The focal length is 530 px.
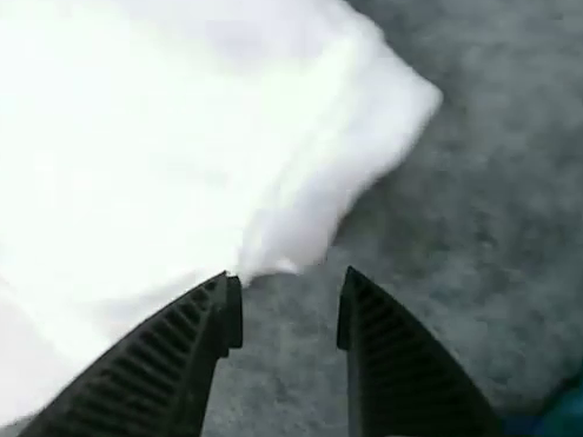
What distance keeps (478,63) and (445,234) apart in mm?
49

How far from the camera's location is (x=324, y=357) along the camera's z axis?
18.4 cm

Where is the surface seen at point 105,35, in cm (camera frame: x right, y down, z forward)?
(-4.6, -4.5, 13.1)

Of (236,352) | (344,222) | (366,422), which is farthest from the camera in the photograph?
(236,352)

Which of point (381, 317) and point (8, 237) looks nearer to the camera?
point (381, 317)

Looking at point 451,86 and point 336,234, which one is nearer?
point 451,86

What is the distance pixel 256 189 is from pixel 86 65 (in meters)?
0.054

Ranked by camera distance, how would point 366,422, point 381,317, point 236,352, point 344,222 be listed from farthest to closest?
point 236,352 > point 344,222 > point 381,317 > point 366,422

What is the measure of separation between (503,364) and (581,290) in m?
0.036

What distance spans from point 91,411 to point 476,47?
0.371 feet

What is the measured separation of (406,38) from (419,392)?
0.267 feet

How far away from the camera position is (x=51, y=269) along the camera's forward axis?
171mm

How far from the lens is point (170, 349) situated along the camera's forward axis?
10.2 cm

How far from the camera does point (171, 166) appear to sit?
14.8 cm

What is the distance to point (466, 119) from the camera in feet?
0.453

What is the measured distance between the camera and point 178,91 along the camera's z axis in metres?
0.137

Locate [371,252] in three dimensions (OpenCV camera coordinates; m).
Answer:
(0.024, 0.010, 0.161)

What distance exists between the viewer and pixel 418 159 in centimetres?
14.4

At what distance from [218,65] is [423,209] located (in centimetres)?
6.8

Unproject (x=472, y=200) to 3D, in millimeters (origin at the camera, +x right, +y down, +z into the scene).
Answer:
(50, -5, 150)

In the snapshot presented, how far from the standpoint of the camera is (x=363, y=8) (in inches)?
4.94

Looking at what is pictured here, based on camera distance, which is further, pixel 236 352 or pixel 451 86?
pixel 236 352

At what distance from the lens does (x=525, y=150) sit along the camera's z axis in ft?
0.465
